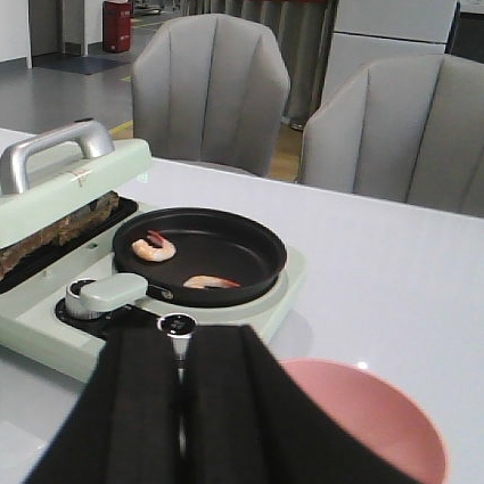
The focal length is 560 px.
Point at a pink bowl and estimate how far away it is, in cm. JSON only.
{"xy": [379, 416], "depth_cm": 40.4}
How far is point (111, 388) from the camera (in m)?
0.088
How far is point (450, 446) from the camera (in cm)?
42.7
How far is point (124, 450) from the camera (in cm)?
7.5
